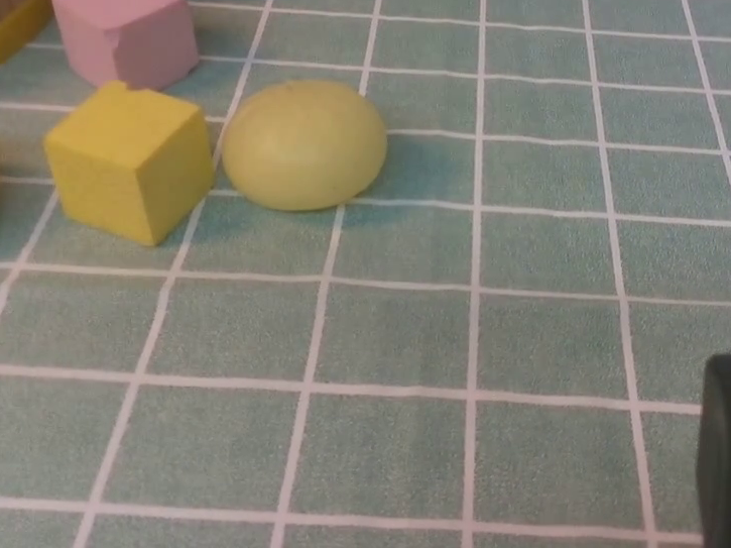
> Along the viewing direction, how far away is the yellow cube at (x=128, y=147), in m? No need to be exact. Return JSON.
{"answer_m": 0.29}
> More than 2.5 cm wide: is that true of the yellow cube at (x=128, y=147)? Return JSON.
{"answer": true}
